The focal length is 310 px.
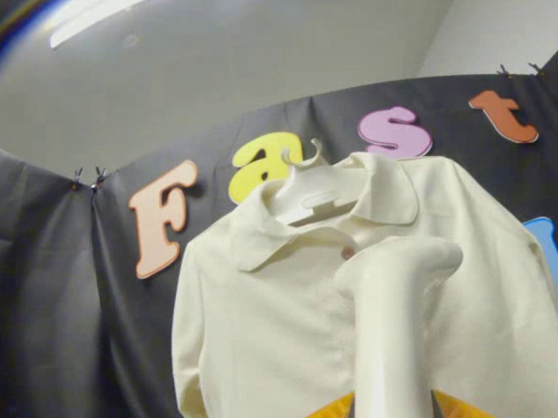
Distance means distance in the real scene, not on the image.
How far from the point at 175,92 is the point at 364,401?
233.2 cm

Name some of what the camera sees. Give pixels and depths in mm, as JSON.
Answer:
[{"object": "garment steamer", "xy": [395, 363], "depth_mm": 99}, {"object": "cream shirt", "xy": [278, 335], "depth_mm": 276}]

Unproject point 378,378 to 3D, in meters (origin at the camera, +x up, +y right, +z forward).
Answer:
(-0.074, 0.034, 0.096)

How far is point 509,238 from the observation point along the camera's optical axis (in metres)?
0.263

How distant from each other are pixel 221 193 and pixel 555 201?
926 mm

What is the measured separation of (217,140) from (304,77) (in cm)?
154.3

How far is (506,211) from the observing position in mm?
287

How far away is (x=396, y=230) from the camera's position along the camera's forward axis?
308 millimetres

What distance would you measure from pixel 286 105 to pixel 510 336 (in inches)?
39.89

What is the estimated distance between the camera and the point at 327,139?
0.891 m

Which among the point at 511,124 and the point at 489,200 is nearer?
the point at 489,200

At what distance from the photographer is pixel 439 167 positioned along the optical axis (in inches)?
14.28

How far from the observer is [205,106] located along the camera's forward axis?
2186 mm

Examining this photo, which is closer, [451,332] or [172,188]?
[451,332]

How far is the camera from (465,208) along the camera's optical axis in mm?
304

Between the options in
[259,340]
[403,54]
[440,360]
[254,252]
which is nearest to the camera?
[440,360]

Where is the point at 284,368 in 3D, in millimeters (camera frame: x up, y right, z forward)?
(-168, -6, 255)

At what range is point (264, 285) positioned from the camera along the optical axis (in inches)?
12.25
